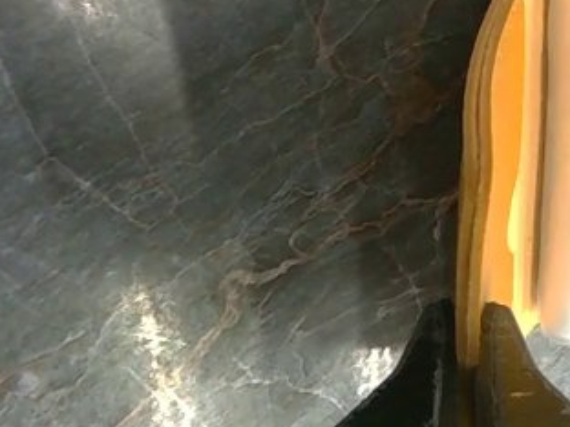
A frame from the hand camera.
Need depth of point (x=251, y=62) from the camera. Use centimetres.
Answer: 12.3 centimeters, roughly.
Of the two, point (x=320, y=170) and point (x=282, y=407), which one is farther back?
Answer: It's point (x=282, y=407).
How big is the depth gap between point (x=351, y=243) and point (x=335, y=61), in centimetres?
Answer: Roughly 2.2 centimeters farther from the camera.
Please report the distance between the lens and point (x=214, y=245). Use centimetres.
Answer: Somewhere near 13.6 centimeters.
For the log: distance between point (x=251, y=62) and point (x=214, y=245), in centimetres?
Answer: It's about 3.1 centimeters.
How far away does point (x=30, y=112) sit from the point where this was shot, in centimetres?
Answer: It's 11.1 centimeters away.
